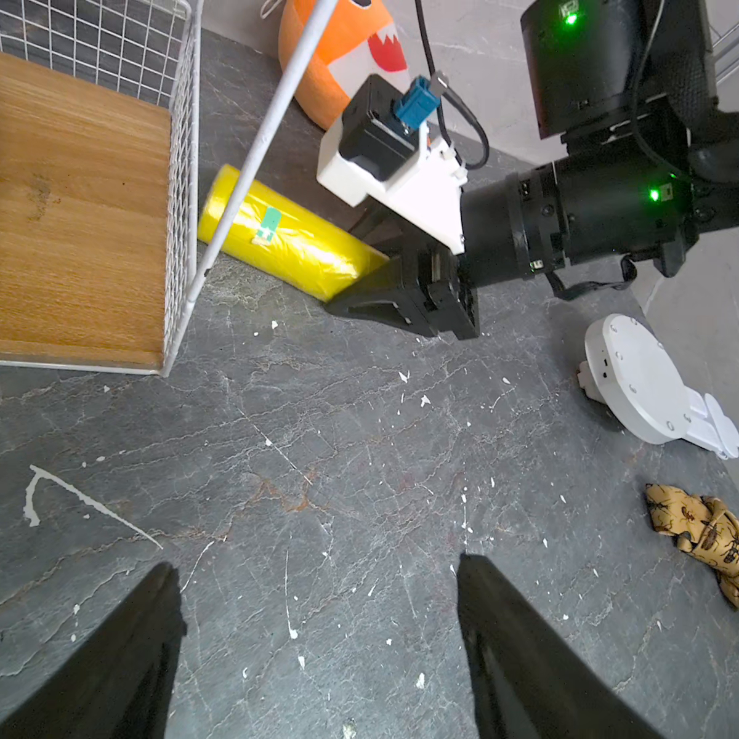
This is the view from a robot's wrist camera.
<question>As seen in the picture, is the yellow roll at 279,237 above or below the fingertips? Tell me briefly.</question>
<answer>The yellow roll at 279,237 appears above the fingertips in the picture.</answer>
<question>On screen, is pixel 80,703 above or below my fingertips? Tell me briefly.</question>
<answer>Pixel 80,703 appears below the fingertips in the shot.</answer>
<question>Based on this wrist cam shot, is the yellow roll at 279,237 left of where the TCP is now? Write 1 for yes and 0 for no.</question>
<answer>1</answer>
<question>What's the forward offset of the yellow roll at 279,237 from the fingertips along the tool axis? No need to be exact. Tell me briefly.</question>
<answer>About 0.22 metres, forward only.</answer>
